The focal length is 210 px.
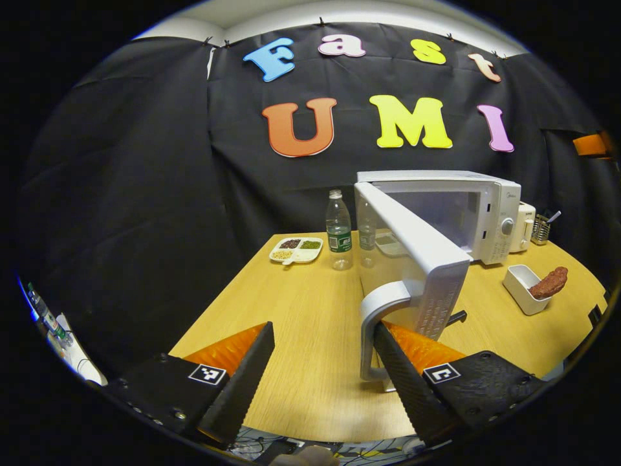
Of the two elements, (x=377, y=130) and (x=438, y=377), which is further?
(x=377, y=130)

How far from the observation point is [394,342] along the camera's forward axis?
0.327 ft

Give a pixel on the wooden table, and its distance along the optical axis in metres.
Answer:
(305, 310), 0.378 metres

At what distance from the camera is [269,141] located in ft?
2.47

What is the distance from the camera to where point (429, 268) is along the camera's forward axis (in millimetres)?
93

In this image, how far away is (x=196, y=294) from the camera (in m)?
0.71

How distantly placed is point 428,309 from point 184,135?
2.959 ft

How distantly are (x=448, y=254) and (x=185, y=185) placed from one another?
0.82 meters

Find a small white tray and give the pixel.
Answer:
(519, 290)

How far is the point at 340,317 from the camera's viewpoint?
34.6 centimetres

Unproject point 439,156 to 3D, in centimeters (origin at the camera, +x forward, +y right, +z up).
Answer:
(69.1, 53.4, 37.3)

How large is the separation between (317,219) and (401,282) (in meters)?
0.72

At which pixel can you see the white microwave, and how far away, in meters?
[485, 207], 0.340 meters

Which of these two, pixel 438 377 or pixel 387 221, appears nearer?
pixel 438 377

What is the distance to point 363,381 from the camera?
0.674 feet

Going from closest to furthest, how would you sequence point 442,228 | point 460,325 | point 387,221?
point 387,221 < point 460,325 < point 442,228

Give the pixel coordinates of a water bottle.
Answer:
[339, 230]

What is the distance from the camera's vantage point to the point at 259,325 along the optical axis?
0.13 m

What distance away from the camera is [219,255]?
0.81 metres

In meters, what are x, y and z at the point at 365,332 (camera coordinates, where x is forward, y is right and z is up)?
(0.128, 0.038, -0.081)

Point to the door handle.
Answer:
[376, 318]

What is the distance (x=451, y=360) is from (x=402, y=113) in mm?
927
